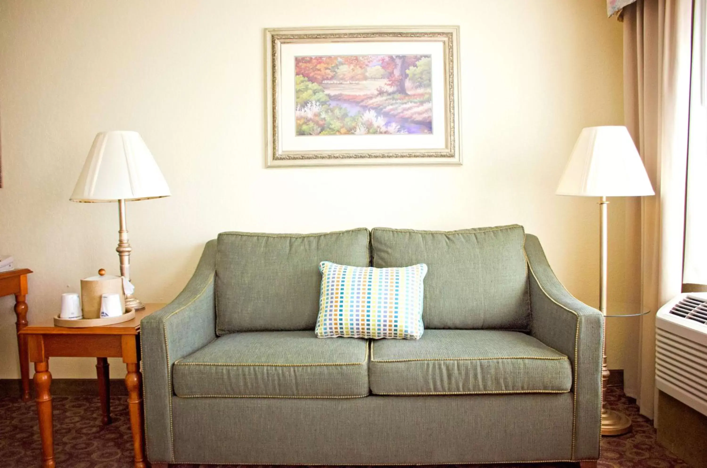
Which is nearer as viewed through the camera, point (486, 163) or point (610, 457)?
point (610, 457)

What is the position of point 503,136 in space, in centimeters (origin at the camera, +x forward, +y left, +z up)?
(302, -83, 54)

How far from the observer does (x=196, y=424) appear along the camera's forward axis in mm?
2119

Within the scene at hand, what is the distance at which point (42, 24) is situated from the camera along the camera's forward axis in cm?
301

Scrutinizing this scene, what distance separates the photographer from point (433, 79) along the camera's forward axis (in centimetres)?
300

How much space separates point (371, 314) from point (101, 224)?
170 centimetres

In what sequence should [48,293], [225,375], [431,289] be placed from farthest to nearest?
[48,293] → [431,289] → [225,375]

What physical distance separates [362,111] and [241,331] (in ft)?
4.42

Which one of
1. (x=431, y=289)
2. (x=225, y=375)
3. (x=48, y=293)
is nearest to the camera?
(x=225, y=375)

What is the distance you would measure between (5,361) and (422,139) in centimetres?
270

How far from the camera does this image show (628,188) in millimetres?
2352

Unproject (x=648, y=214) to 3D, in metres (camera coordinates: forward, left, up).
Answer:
(2.62, -1.42, 0.09)

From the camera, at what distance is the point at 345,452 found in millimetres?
2111

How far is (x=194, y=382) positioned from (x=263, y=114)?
1541mm

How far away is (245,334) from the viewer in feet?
8.27

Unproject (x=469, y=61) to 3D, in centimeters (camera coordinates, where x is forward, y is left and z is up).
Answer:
(301, -64, 95)

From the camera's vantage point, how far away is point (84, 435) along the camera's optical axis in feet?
8.41

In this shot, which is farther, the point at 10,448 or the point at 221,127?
the point at 221,127

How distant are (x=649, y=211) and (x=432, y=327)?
118 centimetres

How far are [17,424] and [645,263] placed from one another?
10.4ft

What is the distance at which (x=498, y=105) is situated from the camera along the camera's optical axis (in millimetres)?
3012

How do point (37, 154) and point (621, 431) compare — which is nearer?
point (621, 431)

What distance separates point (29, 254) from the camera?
10.1ft
